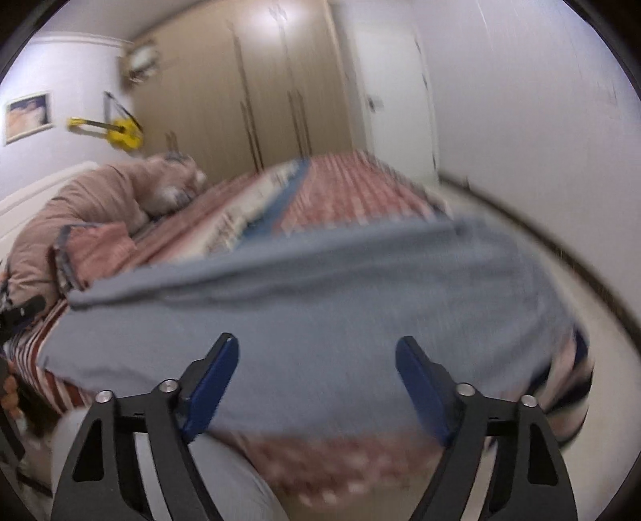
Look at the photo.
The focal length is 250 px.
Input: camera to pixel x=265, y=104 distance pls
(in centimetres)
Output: Approximately 177.8 centimetres.
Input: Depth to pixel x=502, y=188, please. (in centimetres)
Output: Approximately 145.6 centimetres.
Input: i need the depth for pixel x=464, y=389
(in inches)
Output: Approximately 2.6 inches.
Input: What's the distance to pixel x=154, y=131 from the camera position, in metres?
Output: Approximately 1.827 metres.
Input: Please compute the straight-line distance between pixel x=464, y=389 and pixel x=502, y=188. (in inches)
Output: Approximately 83.7 inches.
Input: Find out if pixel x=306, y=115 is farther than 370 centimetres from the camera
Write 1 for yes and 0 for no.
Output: 0
